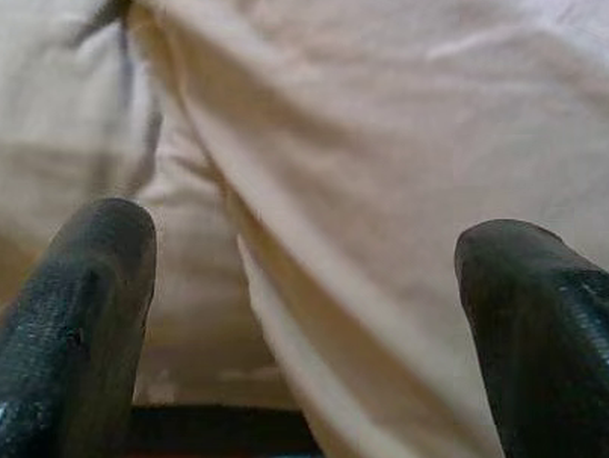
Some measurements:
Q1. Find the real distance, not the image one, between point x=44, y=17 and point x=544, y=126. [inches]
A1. 10.5

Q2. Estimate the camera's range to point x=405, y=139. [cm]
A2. 21.4

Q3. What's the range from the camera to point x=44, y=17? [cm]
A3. 32.5

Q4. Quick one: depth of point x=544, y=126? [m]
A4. 0.214

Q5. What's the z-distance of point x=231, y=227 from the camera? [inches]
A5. 11.7

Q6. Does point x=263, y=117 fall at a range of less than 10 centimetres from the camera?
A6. No.

